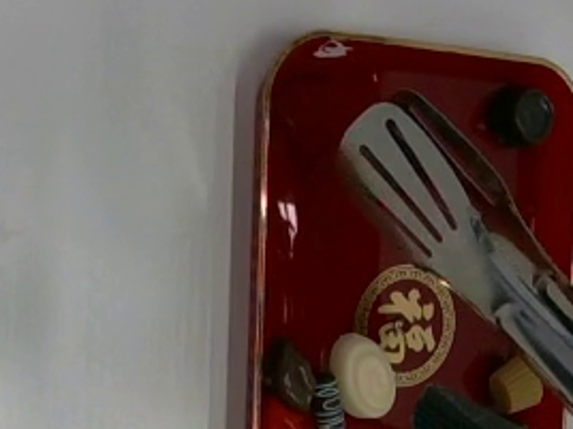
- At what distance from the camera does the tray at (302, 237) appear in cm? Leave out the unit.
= 35.6
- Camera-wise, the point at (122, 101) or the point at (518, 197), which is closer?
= point at (122, 101)
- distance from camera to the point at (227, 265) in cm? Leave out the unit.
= 34.1
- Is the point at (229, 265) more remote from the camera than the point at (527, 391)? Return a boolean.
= False
